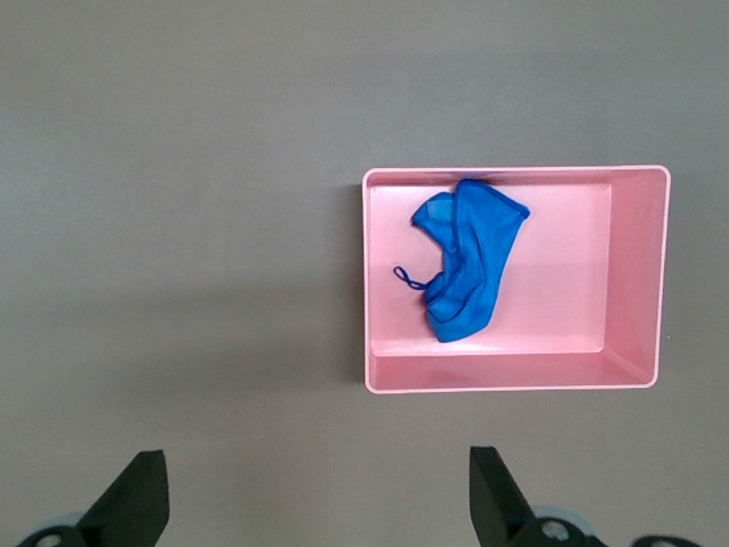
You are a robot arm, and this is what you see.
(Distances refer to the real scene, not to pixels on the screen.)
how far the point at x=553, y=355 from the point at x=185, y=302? 18.5 inches
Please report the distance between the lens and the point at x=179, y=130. 24.1 inches
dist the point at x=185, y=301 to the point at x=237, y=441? 7.8 inches
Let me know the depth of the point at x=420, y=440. 26.6 inches
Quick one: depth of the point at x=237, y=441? 26.3 inches
